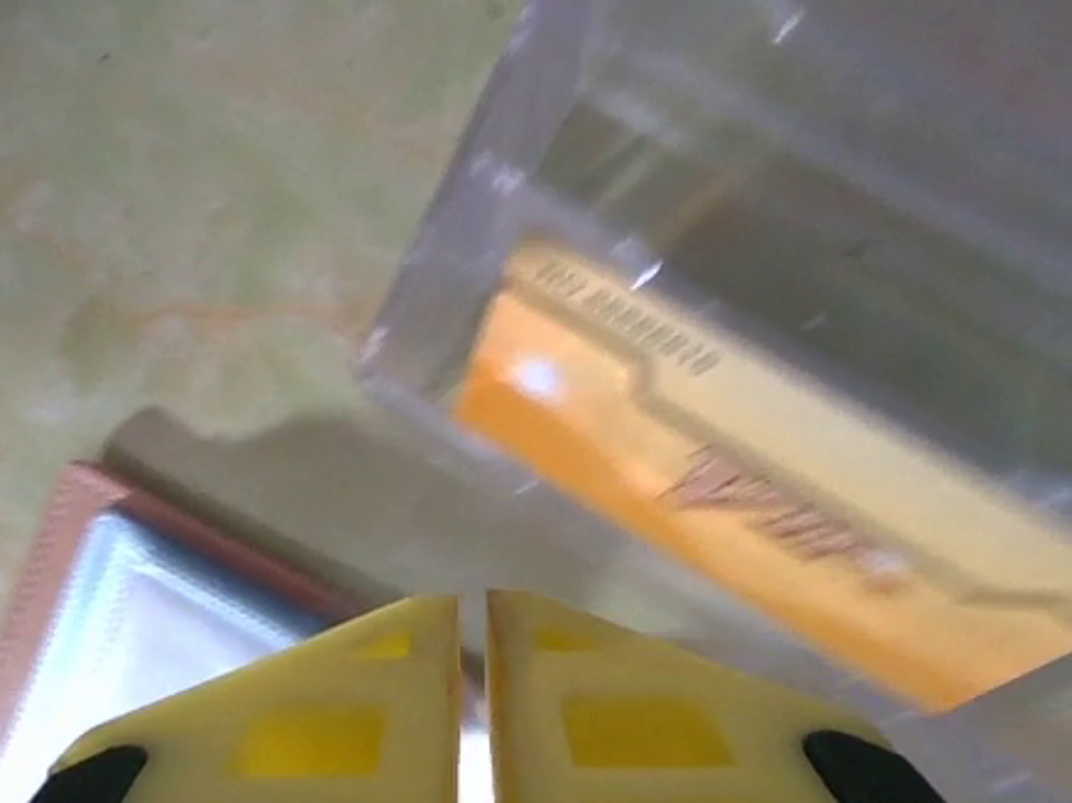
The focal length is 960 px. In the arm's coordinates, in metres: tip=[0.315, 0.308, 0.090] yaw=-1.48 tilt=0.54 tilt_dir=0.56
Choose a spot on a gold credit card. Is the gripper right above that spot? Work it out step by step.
Gold credit card: at (835, 520)
Going straight down, the gripper lands at: (568, 510)
Offset right in the image ≈ 0.038 m
Offset up in the image ≈ 0.004 m
Image right, in the arm's axes = (cos(yaw), sin(yaw)) = (cos(-1.48), sin(-1.48)) = (0.091, -0.996)
Image up, in the arm's axes = (-sin(yaw), cos(yaw)) = (0.996, 0.091)
Move = offset right · image right + offset up · image up = 0.038 · (0.091, -0.996) + 0.004 · (0.996, 0.091) = (0.007, -0.037) m
New position = tip + move = (0.315, 0.308) + (0.007, -0.037) = (0.322, 0.271) m
Length of the move = √(0.007² + (-0.037)²) = 0.038 m
Lined up (within 0.02 m)? 0.038 ≥ 0.02, so no
